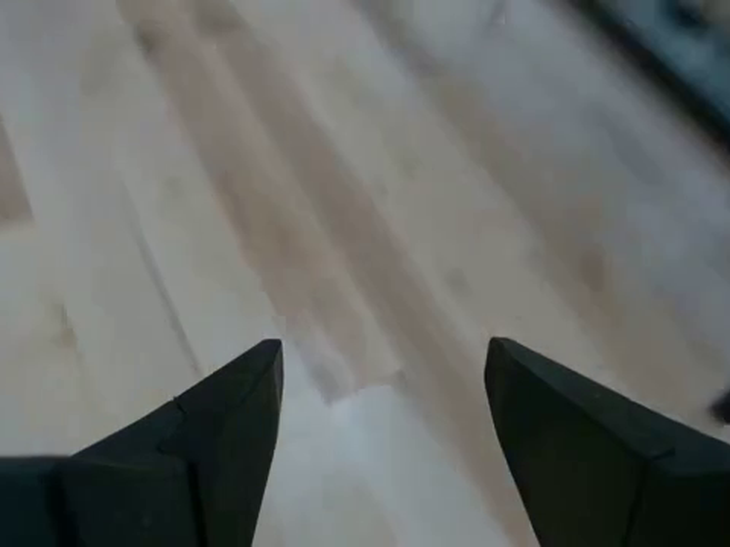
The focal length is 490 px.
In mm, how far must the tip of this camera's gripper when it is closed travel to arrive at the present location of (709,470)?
62

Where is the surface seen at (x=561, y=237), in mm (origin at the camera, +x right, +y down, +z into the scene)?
(121, -22, 310)

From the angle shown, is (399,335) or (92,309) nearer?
(92,309)

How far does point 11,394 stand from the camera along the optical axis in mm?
183

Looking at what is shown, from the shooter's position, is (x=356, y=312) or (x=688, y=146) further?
(x=688, y=146)

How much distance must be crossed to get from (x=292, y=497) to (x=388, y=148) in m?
0.204

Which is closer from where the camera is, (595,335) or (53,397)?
(53,397)

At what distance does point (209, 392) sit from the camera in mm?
77

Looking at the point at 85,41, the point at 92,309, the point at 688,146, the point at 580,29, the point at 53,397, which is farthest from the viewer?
the point at 580,29

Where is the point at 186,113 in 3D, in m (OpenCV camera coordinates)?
(-0.101, -0.090, 0.273)

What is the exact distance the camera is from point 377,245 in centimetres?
26.7

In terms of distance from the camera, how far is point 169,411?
0.071 metres

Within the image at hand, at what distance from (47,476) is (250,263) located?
8.23 inches

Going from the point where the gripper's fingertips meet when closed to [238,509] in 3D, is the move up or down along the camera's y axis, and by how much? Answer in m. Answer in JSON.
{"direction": "down", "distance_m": 0.018}

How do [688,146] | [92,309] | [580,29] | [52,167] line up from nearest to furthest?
[92,309]
[52,167]
[688,146]
[580,29]

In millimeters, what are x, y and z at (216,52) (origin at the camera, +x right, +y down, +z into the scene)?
(-92, -138, 303)

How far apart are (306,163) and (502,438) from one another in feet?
0.702

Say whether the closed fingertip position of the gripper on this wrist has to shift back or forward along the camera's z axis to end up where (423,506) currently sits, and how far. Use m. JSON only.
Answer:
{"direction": "forward", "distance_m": 0.099}

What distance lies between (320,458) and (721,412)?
8.93 inches

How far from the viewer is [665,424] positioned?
6.9cm

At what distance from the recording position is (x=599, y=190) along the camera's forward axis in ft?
1.121

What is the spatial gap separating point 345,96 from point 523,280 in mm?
158

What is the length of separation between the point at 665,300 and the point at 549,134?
135mm

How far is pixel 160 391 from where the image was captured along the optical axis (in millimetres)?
200

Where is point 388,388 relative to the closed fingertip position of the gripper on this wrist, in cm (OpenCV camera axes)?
(0.5, 3.4, 12.0)

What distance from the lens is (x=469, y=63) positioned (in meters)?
0.371

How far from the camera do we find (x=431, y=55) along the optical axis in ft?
1.186
